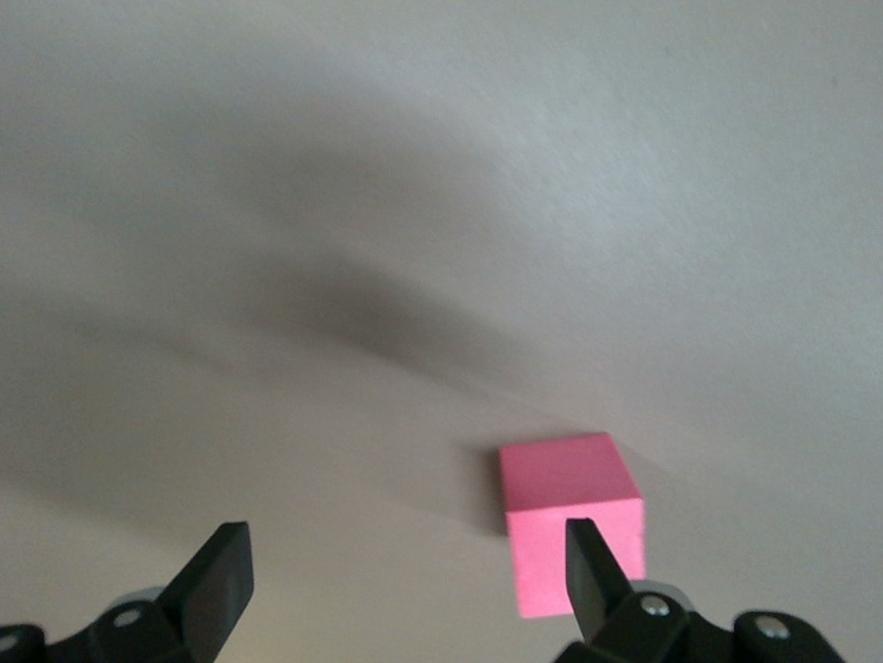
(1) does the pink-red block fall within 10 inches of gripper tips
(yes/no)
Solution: yes
